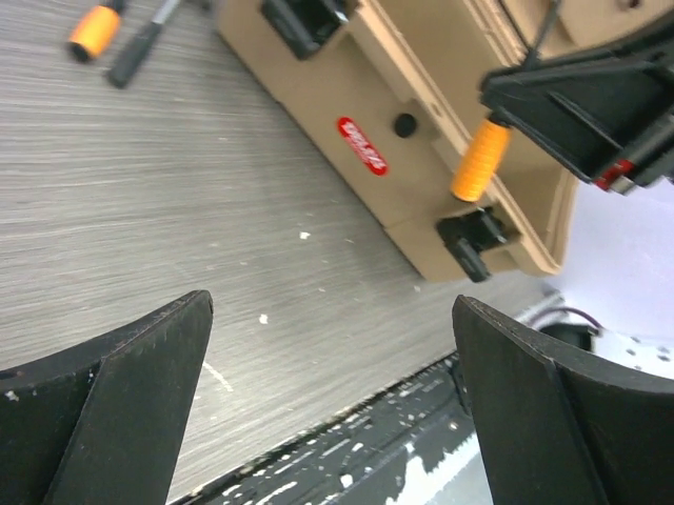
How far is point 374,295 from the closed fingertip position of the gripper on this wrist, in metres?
0.353

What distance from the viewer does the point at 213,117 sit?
41.6 centimetres

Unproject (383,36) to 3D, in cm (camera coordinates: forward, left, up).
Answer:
(33.7, -3.8, 17.9)

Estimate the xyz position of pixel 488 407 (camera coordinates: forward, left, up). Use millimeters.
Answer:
(115, -42, -43)

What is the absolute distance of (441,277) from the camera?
52.9 centimetres

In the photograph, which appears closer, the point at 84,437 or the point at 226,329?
the point at 84,437

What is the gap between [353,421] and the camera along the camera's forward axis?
1.423 feet

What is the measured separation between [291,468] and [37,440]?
0.357m

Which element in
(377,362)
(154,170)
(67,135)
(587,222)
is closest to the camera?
(67,135)

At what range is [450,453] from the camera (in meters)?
0.507

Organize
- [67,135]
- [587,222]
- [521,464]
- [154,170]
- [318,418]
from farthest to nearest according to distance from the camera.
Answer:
[587,222]
[318,418]
[154,170]
[67,135]
[521,464]

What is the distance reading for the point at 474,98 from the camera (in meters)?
0.552

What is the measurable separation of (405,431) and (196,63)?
1.515ft

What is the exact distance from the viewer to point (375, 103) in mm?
400

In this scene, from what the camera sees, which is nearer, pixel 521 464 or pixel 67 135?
pixel 521 464

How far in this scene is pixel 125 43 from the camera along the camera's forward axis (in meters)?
0.376

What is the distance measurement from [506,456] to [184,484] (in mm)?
300

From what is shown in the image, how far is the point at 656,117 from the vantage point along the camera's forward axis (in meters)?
0.207

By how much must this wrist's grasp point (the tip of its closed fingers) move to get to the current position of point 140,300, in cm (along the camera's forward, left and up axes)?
(18.3, 15.7, -2.1)

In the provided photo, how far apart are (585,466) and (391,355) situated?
0.428 meters

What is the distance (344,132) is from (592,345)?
1.251 feet

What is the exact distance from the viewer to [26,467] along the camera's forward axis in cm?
6.4

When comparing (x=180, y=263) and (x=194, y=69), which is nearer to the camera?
(x=180, y=263)

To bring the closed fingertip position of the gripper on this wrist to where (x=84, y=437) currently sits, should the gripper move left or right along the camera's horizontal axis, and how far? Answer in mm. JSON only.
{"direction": "left", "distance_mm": 44}

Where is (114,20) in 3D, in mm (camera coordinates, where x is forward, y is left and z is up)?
(356, 195, 204)

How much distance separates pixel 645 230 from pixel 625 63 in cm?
62.7

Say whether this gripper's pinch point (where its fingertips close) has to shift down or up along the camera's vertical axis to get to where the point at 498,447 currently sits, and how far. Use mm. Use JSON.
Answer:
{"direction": "down", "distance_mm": 34}
